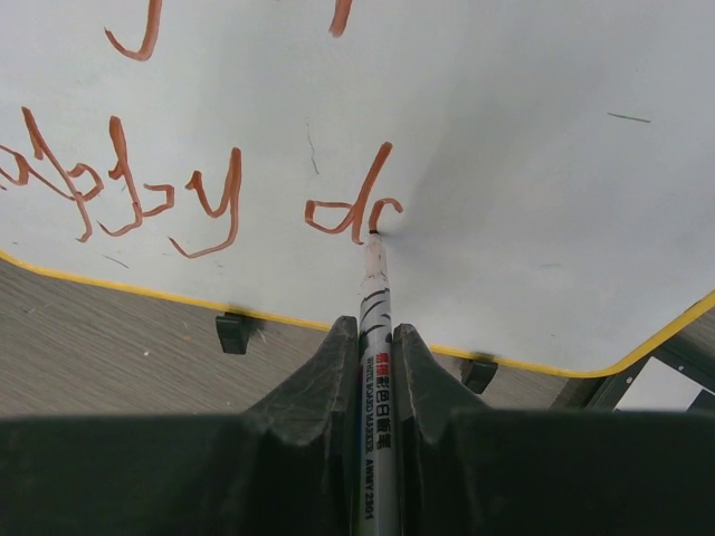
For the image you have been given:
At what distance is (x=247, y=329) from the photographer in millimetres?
287

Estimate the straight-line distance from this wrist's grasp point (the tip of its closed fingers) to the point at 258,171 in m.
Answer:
0.070

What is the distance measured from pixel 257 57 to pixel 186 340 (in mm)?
224

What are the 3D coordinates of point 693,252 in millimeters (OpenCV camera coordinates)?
(113, -5, 155)

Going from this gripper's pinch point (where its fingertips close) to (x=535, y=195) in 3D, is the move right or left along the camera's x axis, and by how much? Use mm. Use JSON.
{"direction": "right", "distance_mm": 50}

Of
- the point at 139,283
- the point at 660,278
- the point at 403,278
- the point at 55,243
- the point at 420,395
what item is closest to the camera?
the point at 420,395

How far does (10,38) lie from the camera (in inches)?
5.58

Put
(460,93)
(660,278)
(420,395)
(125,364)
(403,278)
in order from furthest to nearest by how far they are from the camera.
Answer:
(125,364)
(403,278)
(660,278)
(460,93)
(420,395)

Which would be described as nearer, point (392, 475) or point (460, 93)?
point (392, 475)

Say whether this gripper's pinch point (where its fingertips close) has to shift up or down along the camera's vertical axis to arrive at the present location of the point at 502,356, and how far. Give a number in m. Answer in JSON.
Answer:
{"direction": "down", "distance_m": 0.028}

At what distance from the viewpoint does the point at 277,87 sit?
0.135 m

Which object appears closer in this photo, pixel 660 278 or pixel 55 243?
pixel 660 278

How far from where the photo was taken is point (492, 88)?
0.397 ft

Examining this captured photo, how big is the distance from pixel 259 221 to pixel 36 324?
21.5 centimetres

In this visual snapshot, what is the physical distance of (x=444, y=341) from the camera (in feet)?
0.837

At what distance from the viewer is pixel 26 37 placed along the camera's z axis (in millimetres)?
140

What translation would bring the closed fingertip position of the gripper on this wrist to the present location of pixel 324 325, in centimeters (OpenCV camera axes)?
(-2.4, 1.2, 12.3)

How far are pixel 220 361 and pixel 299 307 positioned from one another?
3.37 inches

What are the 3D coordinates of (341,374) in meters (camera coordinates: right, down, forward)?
(-0.003, 0.022, 0.099)

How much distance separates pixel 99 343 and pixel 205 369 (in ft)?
0.229

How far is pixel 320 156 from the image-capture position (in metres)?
0.156

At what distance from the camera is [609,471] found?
3.1 centimetres

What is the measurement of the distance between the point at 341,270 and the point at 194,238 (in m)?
0.067

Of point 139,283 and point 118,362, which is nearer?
point 139,283

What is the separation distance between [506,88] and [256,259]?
0.456 ft

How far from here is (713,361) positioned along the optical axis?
27.3 cm

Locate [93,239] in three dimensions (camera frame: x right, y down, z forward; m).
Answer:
(-0.127, -0.014, 0.240)
